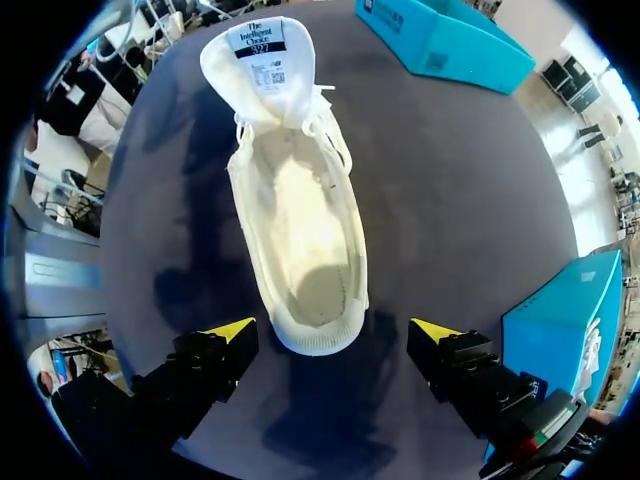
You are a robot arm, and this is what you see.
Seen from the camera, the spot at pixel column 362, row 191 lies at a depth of 22.5 cm.
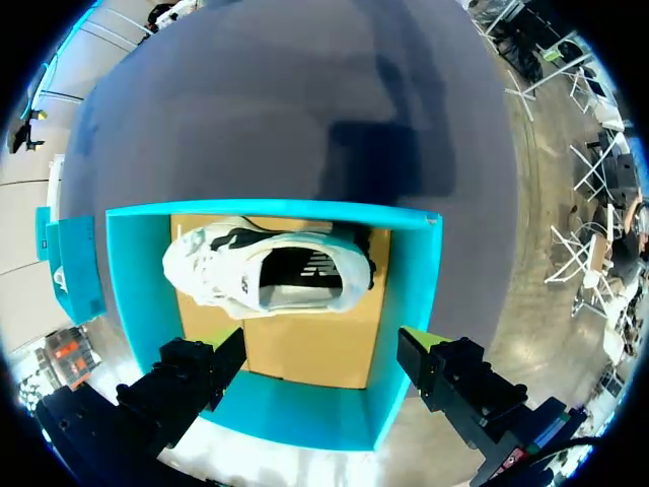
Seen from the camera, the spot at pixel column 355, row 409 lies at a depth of 26.4 cm.
